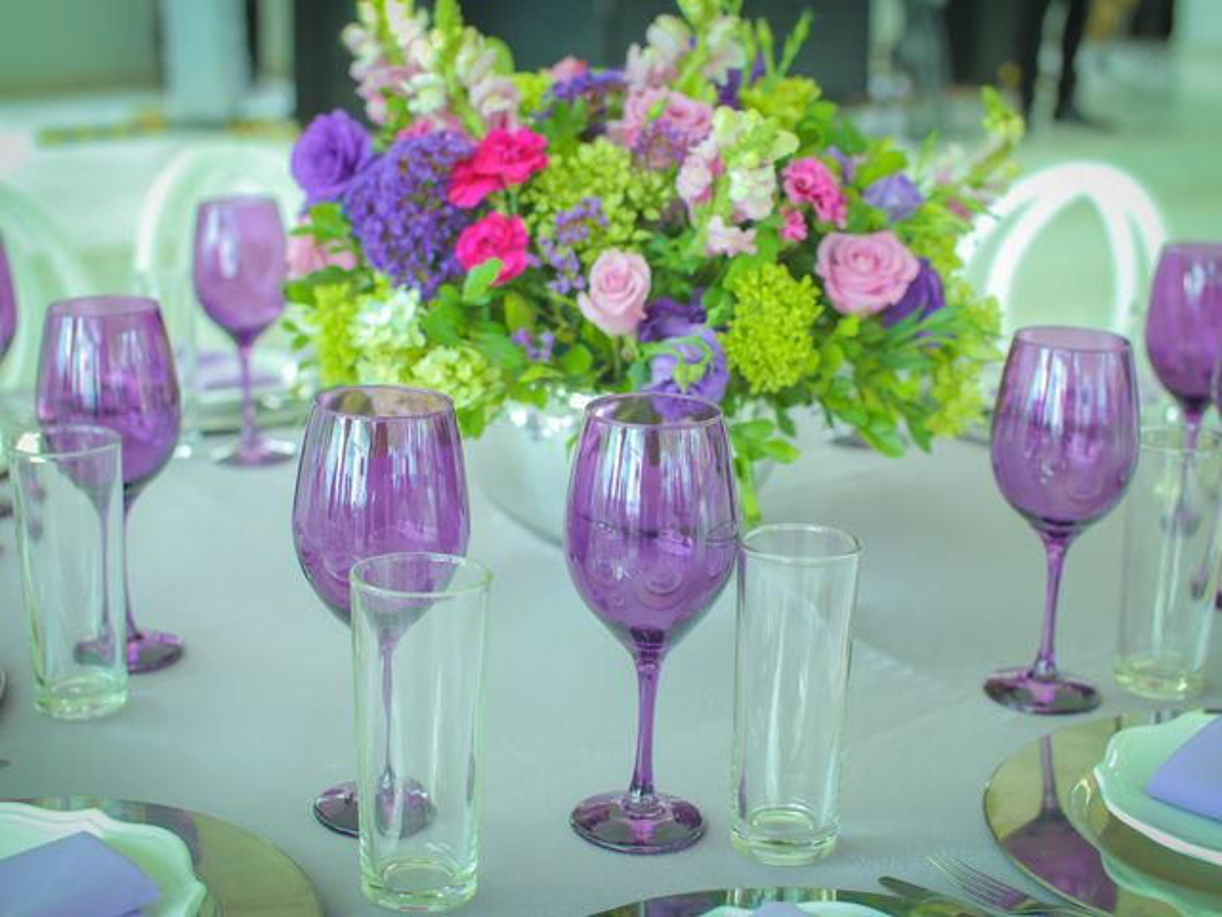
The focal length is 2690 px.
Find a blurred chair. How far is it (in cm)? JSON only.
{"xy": [1045, 207], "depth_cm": 473.2}
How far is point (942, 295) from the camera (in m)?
2.997
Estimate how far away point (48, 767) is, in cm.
251.4
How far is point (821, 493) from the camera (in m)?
3.404
